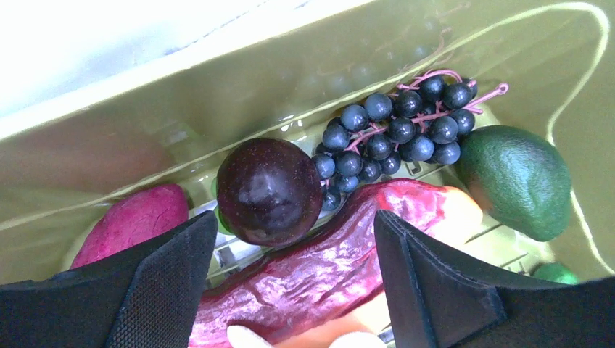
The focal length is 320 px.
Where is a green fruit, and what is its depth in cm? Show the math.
Position in the image: (513, 172)
Endpoints: (461, 150), (571, 205)
Apparent size = sqrt((571 - 461)^2 + (205 - 150)^2) = 123 px
True size: about 8.1 cm
Distance = focal length * true size / apparent size = 320 * 8.1 / 123 = 21.1 cm
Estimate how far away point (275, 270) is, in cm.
20.6
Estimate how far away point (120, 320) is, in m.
0.07
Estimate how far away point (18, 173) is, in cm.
10.4
